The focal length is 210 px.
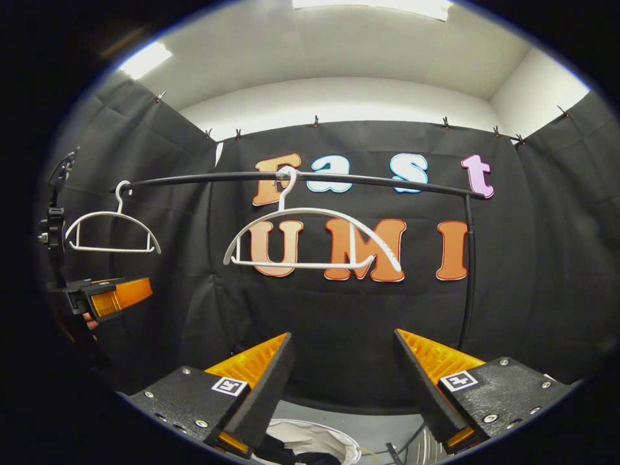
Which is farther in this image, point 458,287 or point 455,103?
point 455,103

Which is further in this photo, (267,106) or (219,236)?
(267,106)

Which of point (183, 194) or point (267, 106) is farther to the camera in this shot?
point (267, 106)

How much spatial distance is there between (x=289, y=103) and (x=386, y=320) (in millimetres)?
1900

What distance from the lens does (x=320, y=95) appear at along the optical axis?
1.448 m

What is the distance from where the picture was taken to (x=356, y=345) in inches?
33.31

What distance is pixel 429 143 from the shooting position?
35.79 inches

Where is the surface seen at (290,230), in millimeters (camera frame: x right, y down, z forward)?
(-101, -9, 1053)

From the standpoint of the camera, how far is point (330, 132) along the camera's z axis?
113.4cm

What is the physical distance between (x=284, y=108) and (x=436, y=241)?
159.5 cm

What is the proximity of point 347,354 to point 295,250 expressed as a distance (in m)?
0.658

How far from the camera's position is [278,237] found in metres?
1.092

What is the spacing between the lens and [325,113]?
1.363 m

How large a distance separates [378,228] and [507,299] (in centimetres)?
83.6

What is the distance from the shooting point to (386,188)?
0.938 meters

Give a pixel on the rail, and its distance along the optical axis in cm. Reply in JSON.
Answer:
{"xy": [376, 181], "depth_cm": 39.2}

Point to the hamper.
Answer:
(313, 434)

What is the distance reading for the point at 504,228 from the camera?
2.308ft

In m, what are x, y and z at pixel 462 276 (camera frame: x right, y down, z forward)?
(0.692, 0.227, 0.738)
